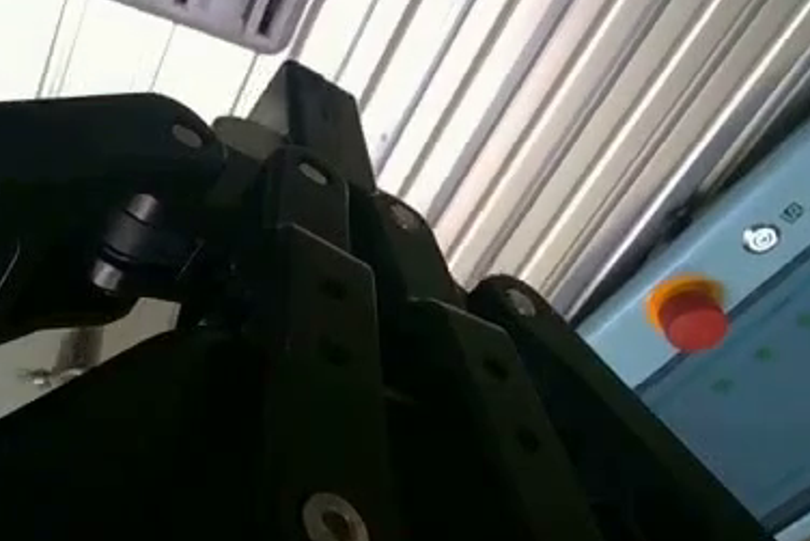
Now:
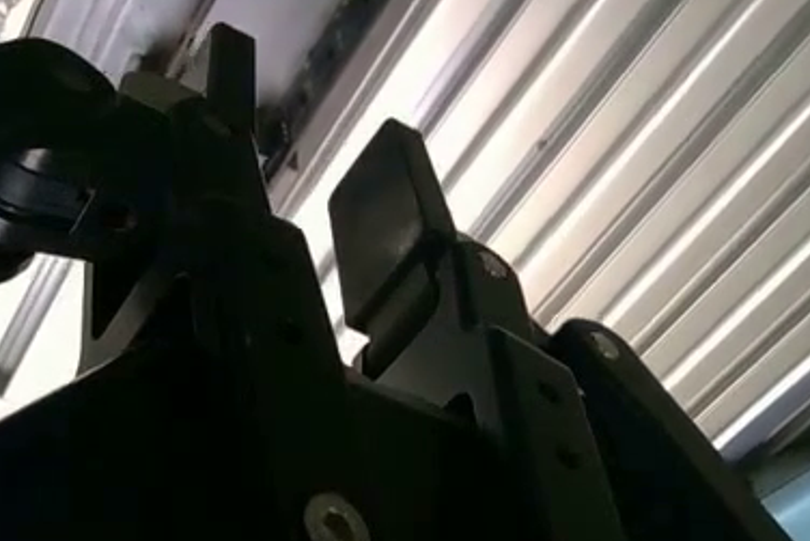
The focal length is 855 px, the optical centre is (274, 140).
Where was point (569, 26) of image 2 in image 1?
out of view
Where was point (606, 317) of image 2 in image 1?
[560, 86]
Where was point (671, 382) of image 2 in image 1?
[620, 137]
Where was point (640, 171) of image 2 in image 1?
out of view
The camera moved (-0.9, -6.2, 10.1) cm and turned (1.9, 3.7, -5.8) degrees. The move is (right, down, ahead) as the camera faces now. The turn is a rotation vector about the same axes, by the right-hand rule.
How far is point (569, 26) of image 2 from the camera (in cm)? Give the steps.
In image 1: out of view, so can't triangulate
Estimated depth ≈ 24.5 cm
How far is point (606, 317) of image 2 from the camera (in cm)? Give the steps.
In image 1: (560, 86)
Lens distortion: small
Without the rotation = (560, 86) rotated by (-1.9, -3.7, 5.8) degrees = (502, 141)
Shift in y = 141 - 317 = -176 px
Pixels from centre = 141 - 140 = 1 px
Depth = (focal length * move down - pixels from centre * move ahead) / shift = (855 * (-6.2) - 1 * 10.1) / (-176) = (-5301 - 10.1) / (-176) = -5311.1 / (-176) = 30.2 cm
